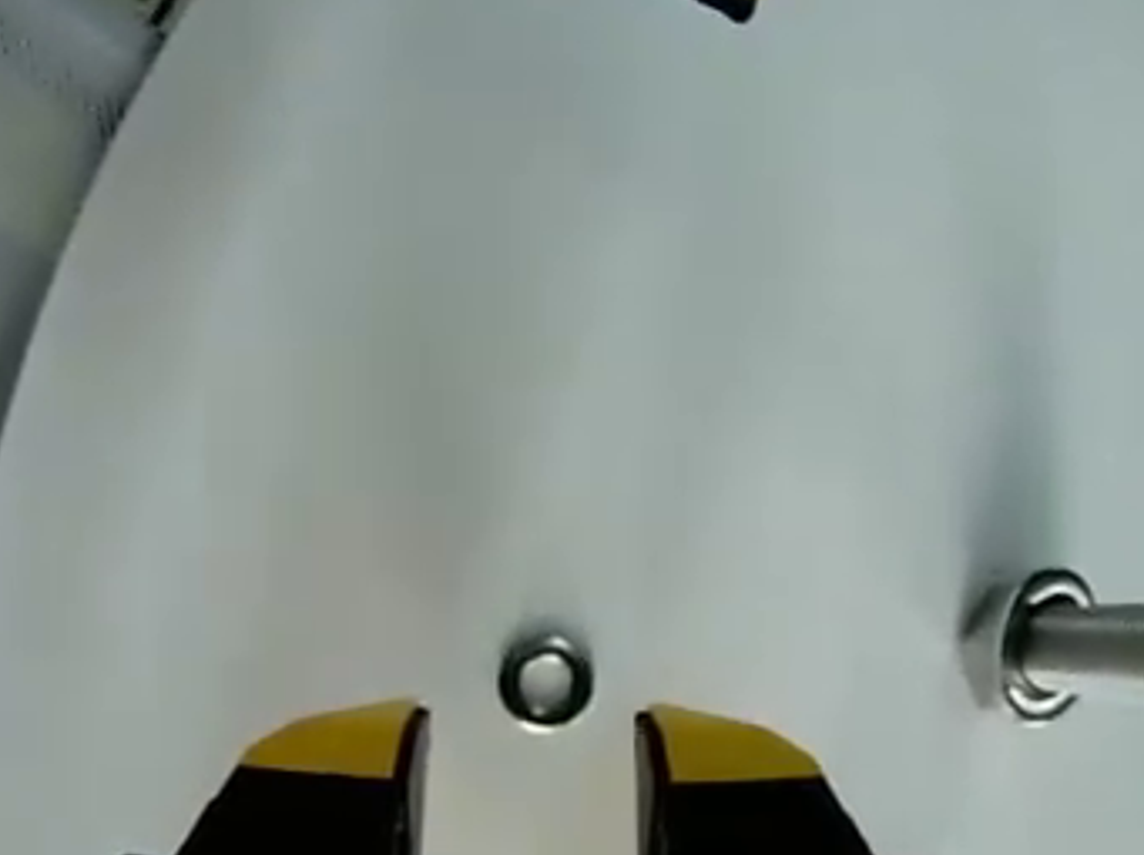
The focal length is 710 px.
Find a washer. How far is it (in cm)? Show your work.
Position in the image: (548, 678)
Endpoints: (498, 677), (592, 677)
Apparent span = 592 - 498 = 94 px
Actual span ≈ 1.9 cm
Depth = focal length * actual span / apparent span = 710 * 1.9 / 94 = 14.4 cm
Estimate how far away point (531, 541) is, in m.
0.142
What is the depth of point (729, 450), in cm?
14.6
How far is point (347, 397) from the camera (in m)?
0.150
